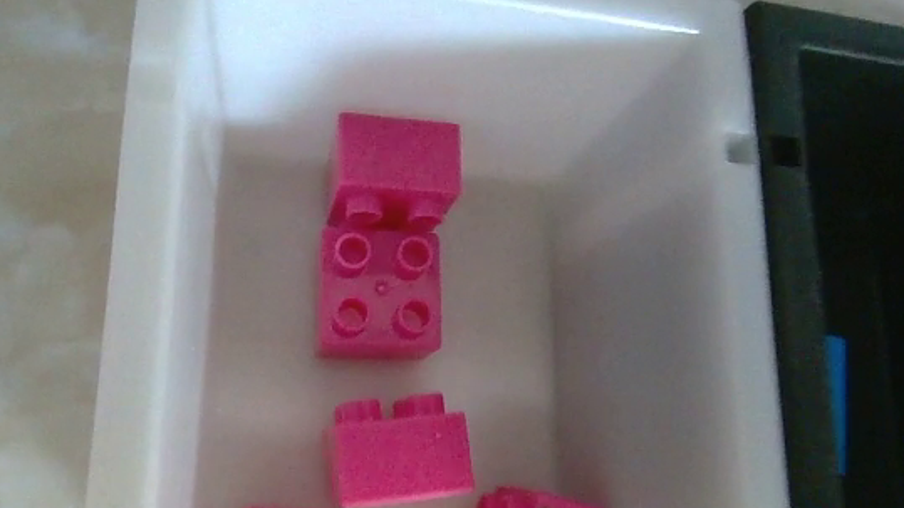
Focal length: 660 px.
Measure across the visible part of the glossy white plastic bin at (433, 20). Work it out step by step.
Real size ≈ 12.0 cm
Edges: (103, 338), (770, 338)
Apparent size = 770 - 103 = 667 px
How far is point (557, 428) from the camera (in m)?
0.194
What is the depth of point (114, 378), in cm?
10.2
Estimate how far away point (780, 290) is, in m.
0.129
